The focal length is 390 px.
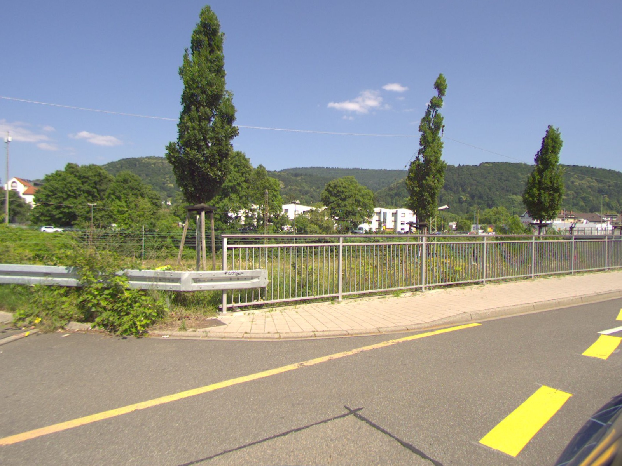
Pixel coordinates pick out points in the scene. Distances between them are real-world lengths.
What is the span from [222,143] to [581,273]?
12.4 metres

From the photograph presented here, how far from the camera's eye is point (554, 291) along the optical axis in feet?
30.8

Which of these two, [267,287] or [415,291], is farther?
[415,291]

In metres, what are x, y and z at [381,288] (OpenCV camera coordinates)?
(1.59, 1.22, 8.95)

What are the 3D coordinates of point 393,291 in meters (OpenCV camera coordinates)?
(1.82, 1.24, 8.73)

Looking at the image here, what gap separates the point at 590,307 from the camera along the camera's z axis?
26.5ft

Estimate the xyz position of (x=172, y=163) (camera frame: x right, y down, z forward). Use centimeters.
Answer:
(-302, -146, 827)

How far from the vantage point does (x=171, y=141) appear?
321 inches

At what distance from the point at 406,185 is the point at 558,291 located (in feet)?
15.7

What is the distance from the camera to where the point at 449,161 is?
1214 centimetres

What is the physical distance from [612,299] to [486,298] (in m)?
3.48

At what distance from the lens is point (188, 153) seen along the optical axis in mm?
7887

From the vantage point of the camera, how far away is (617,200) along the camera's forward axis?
20.3 metres

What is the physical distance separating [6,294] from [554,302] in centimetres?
1010

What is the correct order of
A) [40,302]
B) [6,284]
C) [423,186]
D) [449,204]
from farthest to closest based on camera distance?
1. [449,204]
2. [423,186]
3. [6,284]
4. [40,302]

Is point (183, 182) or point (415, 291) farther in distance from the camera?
point (415, 291)

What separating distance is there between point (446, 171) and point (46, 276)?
1078cm

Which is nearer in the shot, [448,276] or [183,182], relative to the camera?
[183,182]

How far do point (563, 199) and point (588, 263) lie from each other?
2.94 m

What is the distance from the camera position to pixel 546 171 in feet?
51.5

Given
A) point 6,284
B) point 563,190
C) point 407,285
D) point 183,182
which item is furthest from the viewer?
point 563,190

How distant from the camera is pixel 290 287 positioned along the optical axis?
7288 millimetres

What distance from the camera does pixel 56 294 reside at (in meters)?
5.84
